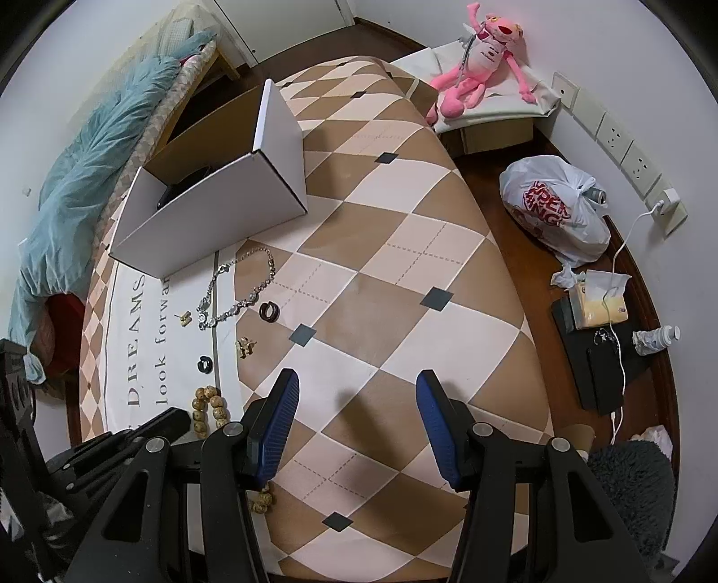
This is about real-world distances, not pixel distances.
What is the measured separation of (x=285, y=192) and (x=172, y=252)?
0.387 ft

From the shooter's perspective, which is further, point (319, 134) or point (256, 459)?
point (319, 134)

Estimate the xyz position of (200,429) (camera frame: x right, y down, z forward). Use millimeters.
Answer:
(-116, 92, 166)

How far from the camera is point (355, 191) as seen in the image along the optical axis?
19.0 centimetres

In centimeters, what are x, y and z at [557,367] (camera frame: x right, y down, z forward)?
(42.8, 13.1, 46.9)

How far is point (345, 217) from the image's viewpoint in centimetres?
18.5

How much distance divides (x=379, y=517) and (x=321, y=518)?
0.036 m

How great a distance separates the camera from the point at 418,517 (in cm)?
11.7

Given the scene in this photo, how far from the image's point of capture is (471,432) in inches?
2.80

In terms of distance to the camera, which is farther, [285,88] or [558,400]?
[558,400]

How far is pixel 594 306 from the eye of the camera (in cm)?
40.1

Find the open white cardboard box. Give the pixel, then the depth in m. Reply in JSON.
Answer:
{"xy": [211, 211], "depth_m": 0.168}

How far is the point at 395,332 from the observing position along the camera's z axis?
6.02 inches

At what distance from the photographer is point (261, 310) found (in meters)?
0.182

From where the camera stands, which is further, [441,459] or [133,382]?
[133,382]

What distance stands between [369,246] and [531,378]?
4.93 inches

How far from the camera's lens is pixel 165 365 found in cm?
19.9

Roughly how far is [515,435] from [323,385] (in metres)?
0.112
